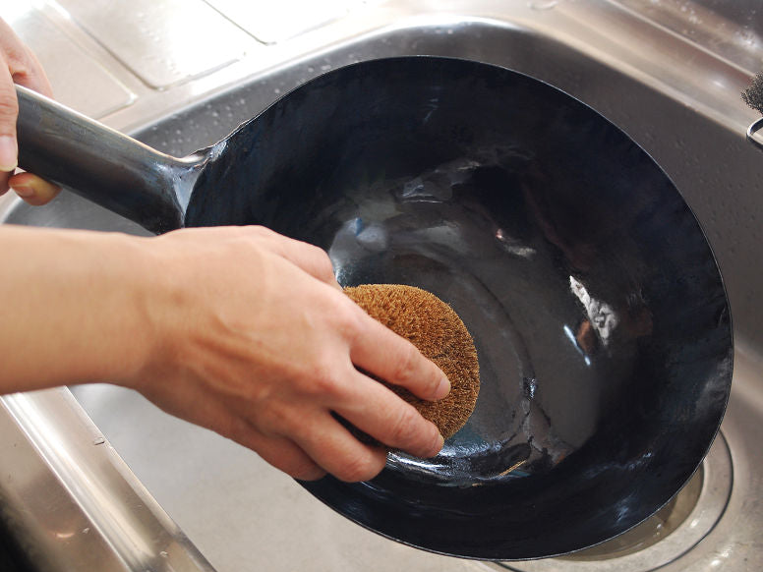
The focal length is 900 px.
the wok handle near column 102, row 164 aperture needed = 3.3 centimetres
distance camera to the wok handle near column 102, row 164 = 40.7 centimetres
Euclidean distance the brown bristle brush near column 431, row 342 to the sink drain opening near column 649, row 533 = 21.8 centimetres
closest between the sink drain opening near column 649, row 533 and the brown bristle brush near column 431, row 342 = the brown bristle brush
